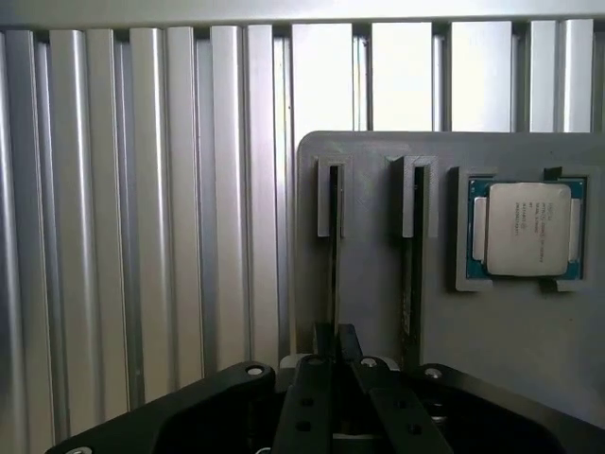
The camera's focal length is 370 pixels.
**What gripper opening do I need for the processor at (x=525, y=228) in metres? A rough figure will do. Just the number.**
0.05

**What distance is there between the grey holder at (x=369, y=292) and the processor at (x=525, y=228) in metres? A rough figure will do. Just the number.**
0.08

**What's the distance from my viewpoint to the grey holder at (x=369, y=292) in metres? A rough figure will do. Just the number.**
0.18

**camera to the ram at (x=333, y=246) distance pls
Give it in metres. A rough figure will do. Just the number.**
0.17

